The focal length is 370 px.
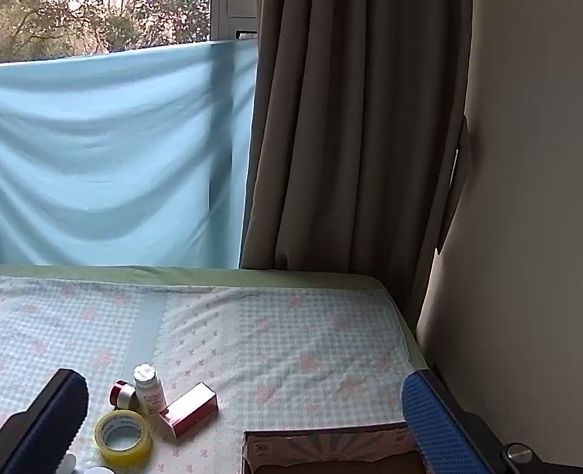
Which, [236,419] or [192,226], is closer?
[236,419]

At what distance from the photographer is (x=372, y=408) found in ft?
2.132

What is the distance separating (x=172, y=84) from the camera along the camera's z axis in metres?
1.009

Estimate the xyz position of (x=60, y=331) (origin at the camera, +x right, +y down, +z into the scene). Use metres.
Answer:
(-0.541, 0.217, 0.733)

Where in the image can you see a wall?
[576, 157]

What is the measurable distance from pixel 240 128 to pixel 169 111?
0.738 feet

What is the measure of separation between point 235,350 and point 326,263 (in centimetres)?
44.9

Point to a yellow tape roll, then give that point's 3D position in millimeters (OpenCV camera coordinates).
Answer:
[123,437], at (-289, 352, 536)

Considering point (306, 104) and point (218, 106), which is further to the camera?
point (218, 106)

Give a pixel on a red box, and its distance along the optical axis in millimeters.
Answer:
[189, 410], 579 millimeters

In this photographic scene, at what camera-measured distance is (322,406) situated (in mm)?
652

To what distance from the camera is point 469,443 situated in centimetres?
7.9

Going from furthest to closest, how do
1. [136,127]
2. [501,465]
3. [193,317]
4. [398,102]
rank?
[136,127]
[398,102]
[193,317]
[501,465]

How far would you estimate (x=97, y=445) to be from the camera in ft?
1.572

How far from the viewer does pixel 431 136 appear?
91.8cm

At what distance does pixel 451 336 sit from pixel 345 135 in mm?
616

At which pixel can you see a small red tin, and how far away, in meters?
[123, 393], 0.573 meters

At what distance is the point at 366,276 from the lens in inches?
42.65

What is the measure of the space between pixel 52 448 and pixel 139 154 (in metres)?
1.139

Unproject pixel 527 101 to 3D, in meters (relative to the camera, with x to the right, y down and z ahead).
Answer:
(0.514, -0.296, 0.643)

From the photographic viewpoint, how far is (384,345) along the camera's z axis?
812 millimetres
